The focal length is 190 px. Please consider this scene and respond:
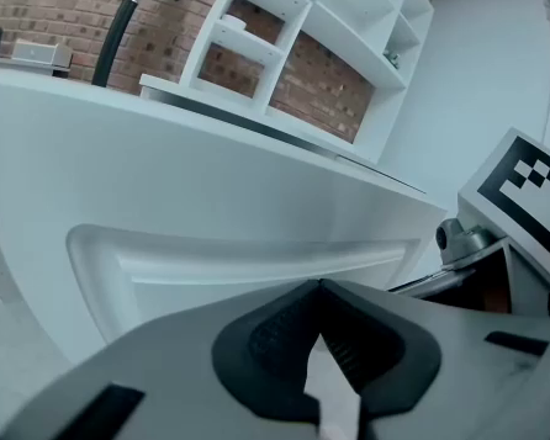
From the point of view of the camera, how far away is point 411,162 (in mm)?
1050

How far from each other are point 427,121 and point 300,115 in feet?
3.037

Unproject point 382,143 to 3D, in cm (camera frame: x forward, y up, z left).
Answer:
(91.3, 44.4, -62.6)

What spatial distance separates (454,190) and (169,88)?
4.500 feet

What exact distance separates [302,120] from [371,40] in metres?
0.612

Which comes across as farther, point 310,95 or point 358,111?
point 358,111

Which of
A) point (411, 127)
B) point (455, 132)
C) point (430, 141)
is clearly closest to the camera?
point (455, 132)

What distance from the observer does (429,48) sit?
76.2 cm

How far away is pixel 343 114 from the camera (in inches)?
41.46

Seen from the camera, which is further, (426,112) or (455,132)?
(426,112)

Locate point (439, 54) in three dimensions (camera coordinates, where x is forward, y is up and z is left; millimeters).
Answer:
(710, 1232, -1191)

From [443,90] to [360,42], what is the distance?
0.819 m

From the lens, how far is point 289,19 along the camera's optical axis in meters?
0.561

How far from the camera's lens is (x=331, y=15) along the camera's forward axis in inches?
18.04

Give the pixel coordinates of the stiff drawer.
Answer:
(170, 199)

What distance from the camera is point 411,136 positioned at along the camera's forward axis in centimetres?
103.1

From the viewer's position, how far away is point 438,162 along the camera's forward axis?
0.878m

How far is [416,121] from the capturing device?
3.229 feet
